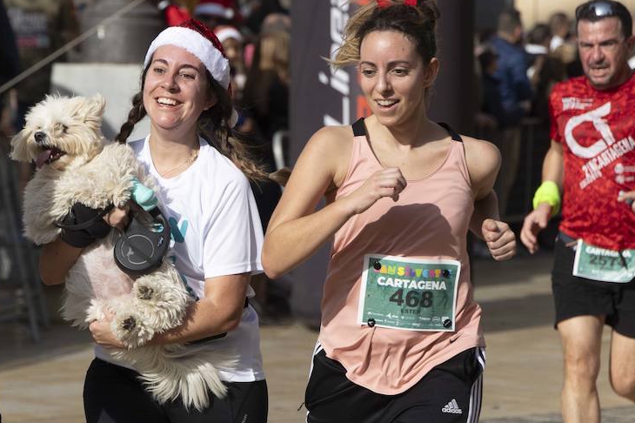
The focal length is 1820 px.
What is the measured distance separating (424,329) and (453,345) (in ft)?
0.31

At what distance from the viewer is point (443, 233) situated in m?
4.97

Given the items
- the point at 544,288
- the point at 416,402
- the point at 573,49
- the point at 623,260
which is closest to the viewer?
the point at 416,402

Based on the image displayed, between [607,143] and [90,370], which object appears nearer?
[90,370]

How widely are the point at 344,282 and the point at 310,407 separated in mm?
362

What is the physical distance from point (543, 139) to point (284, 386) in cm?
768

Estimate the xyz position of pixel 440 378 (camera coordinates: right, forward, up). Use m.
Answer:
(0.33, 4.90, -0.45)

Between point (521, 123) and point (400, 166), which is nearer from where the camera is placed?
point (400, 166)

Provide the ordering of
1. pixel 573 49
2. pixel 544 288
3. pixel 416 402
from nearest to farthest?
pixel 416 402 → pixel 544 288 → pixel 573 49

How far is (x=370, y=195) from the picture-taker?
4572 mm

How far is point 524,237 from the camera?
23.2 ft

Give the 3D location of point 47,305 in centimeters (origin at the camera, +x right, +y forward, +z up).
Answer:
(-196, 1310, -68)

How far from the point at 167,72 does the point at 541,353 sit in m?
7.51

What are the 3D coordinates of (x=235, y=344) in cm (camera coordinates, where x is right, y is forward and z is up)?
(-23, 502, -37)

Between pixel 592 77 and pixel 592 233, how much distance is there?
25.4 inches

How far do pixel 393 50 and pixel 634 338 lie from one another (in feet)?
9.91

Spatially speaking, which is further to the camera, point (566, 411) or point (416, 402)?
point (566, 411)

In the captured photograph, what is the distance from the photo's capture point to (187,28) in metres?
5.16

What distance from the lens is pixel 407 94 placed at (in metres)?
4.96

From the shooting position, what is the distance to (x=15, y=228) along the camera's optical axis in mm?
12247

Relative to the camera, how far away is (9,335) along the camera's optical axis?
12438 mm

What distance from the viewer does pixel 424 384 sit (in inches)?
193

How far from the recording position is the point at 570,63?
1903cm
